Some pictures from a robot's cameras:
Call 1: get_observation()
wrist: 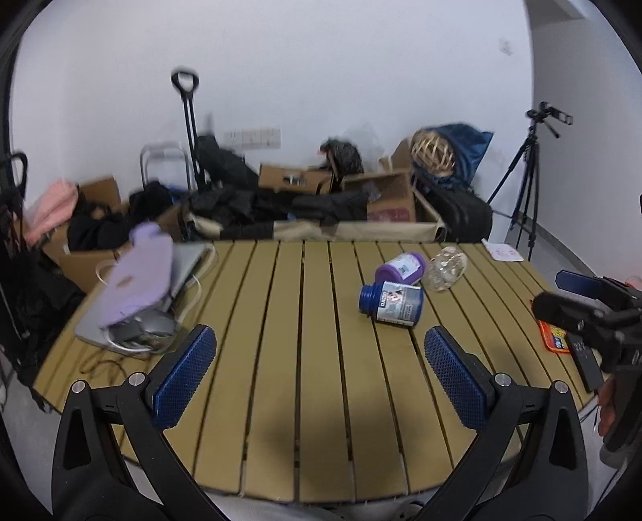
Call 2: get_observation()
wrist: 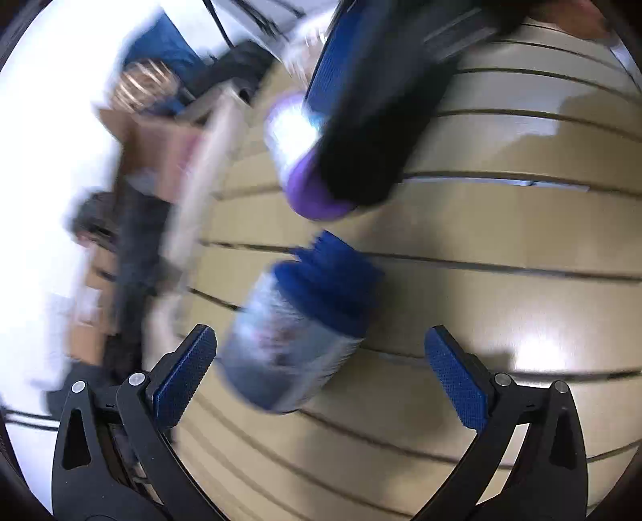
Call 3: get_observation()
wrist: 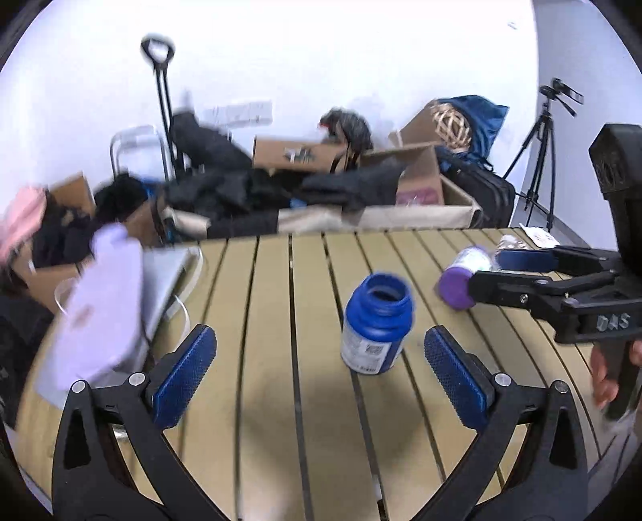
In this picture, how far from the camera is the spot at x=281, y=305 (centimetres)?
31.4 centimeters
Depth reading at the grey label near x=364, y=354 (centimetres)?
20.8 centimeters
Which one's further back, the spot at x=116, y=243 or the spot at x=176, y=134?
the spot at x=176, y=134
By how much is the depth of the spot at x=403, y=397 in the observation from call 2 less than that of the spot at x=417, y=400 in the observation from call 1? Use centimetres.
13.9 centimeters
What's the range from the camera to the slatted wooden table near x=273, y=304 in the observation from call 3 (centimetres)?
31.4 centimeters
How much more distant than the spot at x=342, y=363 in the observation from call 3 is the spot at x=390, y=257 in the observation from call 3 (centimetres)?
15.1 centimeters
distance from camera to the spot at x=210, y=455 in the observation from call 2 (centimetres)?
19.4 centimeters
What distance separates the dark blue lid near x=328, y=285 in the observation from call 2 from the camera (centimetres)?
10.8 centimeters
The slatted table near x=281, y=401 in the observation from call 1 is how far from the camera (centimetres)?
26.6 centimeters
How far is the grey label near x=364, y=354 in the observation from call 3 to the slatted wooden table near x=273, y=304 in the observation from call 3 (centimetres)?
14.9 centimeters
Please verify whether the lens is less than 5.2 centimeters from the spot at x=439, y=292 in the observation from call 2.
no
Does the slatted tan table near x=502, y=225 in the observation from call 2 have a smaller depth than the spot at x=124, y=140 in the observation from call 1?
yes
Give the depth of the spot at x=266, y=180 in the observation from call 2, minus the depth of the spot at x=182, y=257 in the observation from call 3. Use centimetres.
-12.9 centimeters
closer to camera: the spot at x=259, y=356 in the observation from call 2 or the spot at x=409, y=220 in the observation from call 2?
the spot at x=259, y=356 in the observation from call 2
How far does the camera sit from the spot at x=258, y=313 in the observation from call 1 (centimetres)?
39.6 centimeters
